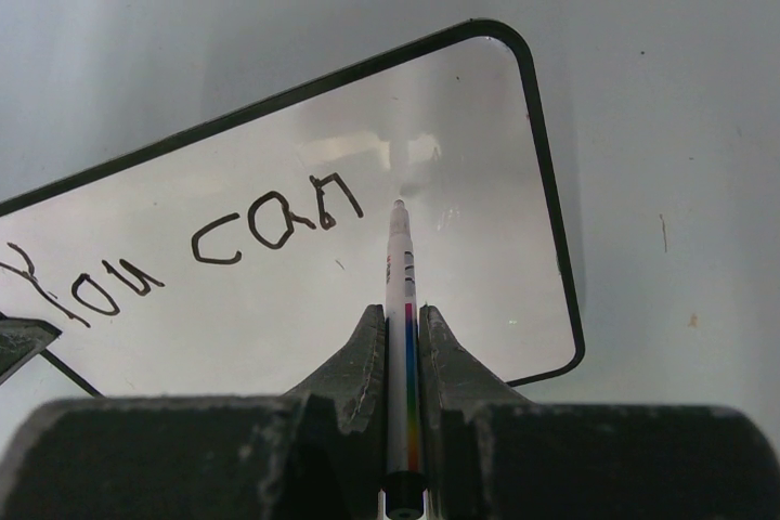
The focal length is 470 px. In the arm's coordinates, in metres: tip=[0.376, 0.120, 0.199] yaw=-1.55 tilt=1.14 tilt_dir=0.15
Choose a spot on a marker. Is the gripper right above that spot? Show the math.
Marker: at (398, 260)
Where the gripper would land: (406, 315)
Gap right in the picture ≈ -0.005 m
Gap up in the picture ≈ 0.020 m
Picture right, in the arm's axes = (cos(yaw), sin(yaw)) = (cos(-1.55), sin(-1.55)) = (0.021, -1.000)
Picture up, in the arm's axes = (-sin(yaw), cos(yaw)) = (1.000, 0.021)
Move = gap right * picture right + gap up * picture up = -0.005 * (0.021, -1.000) + 0.020 * (1.000, 0.021) = (0.020, 0.005) m
Goal = tip + move = (0.376, 0.120) + (0.020, 0.005) = (0.396, 0.125) m
Length of the move = sqrt(0.020^2 + 0.005^2) = 0.021 m
Lined up (within 0.02 m)? 0.021 >= 0.02, so no
